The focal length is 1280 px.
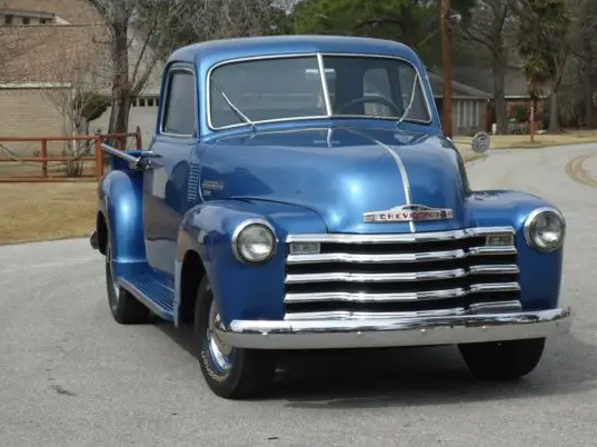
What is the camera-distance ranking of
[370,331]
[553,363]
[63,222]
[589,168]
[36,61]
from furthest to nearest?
1. [36,61]
2. [589,168]
3. [63,222]
4. [553,363]
5. [370,331]

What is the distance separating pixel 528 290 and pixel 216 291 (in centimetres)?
171

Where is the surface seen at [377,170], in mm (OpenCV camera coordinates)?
(431, -288, 6981)

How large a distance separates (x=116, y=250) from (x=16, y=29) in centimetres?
3578

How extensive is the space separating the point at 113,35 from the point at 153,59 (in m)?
1.25

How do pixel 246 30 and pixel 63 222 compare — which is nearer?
pixel 63 222

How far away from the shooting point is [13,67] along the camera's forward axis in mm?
41436

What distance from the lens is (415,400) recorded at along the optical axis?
23.1 ft

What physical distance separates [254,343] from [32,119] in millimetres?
39781

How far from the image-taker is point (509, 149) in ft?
152

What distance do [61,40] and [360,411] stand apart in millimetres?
38839

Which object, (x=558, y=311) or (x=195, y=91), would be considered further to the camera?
(x=195, y=91)

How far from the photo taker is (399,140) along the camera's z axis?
25.3 feet

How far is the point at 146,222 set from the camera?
30.7 feet

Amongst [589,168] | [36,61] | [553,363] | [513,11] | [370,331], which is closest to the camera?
[370,331]

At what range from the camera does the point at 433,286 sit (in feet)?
22.2

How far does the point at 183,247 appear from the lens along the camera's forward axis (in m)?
7.44

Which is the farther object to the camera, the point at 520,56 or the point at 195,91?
the point at 520,56

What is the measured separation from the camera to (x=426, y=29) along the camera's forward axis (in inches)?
2643

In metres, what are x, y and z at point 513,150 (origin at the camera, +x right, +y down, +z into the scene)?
(7.55, -2.56, 44.97)

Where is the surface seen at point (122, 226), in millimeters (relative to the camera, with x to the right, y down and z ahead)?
(-1326, 21, 9667)

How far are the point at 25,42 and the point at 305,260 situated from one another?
38.7m

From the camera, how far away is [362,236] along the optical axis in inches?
262
